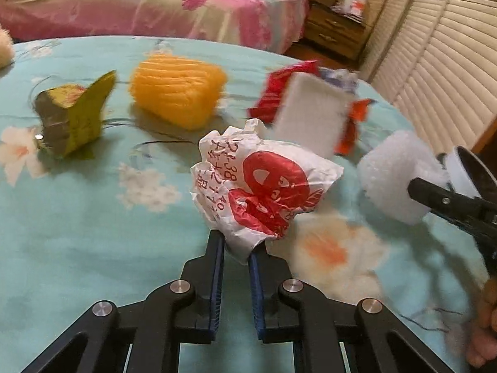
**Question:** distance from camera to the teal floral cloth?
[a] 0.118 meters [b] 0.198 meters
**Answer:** a

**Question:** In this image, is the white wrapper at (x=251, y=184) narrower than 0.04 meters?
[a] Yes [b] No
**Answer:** b

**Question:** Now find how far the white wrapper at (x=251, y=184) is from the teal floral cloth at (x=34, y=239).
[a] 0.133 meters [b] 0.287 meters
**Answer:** a

